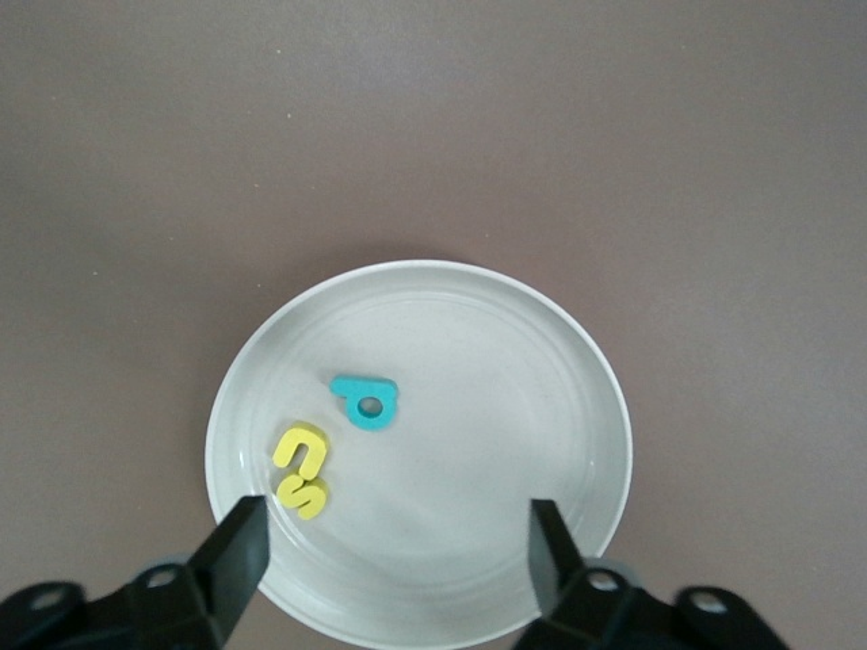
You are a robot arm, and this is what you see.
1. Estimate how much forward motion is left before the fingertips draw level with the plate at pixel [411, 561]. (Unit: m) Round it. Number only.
0.10
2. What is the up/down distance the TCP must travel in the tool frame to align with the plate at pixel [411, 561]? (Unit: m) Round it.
down: 0.08
